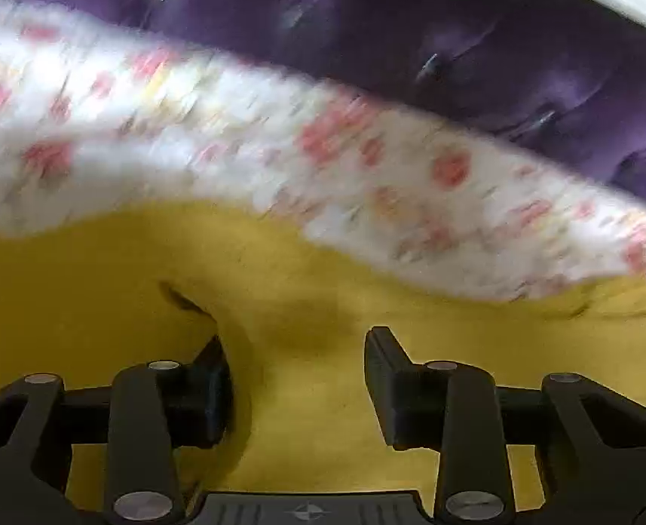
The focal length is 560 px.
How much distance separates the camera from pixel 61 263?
174 millimetres

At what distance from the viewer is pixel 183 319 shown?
178 millimetres

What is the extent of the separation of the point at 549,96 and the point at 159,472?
1.197ft

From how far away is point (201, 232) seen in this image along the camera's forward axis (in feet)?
0.68

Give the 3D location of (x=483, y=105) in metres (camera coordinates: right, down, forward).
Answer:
(0.109, -0.104, 0.357)

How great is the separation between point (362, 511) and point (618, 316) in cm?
27.9

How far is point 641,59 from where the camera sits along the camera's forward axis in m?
0.35

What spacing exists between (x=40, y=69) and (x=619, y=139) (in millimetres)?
389

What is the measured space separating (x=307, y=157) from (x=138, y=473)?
0.23 meters

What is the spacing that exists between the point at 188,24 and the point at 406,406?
297 millimetres

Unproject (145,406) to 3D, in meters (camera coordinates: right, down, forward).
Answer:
(-0.029, 0.024, 0.087)

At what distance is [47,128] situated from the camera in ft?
0.74

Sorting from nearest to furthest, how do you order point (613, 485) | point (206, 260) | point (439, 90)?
1. point (613, 485)
2. point (206, 260)
3. point (439, 90)

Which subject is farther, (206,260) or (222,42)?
(222,42)

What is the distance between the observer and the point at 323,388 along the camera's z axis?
177 millimetres

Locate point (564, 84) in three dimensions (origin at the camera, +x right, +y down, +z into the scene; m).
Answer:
(0.169, -0.120, 0.350)

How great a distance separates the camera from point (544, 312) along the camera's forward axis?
0.27 meters

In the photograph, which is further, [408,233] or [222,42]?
[222,42]

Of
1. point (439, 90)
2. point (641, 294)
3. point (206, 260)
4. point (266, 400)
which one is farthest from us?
point (439, 90)

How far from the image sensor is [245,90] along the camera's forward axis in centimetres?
27.7

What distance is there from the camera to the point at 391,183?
300mm

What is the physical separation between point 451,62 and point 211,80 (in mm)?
162

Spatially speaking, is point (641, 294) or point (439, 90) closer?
point (641, 294)
